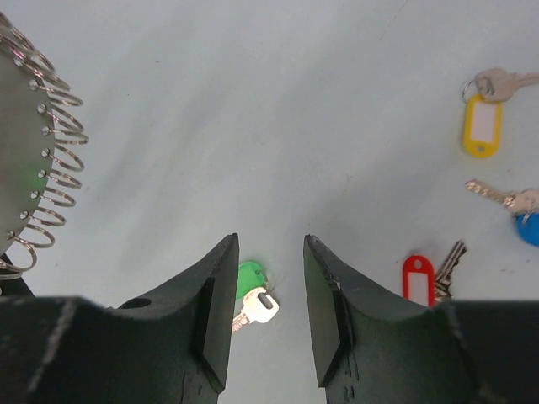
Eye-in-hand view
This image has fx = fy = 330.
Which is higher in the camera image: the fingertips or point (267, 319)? The fingertips
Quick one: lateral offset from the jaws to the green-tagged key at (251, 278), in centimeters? Left: 1.5 centimeters
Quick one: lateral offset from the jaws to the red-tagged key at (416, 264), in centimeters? Right: 9.7 centimeters
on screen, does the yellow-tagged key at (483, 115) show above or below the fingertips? Above
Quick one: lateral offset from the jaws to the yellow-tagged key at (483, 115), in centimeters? Right: 14.5 centimeters
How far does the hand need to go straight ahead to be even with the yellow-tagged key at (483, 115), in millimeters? 106 millimeters
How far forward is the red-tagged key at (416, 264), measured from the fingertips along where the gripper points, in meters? 0.026 meters
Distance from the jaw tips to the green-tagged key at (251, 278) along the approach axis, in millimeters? 30 millimeters
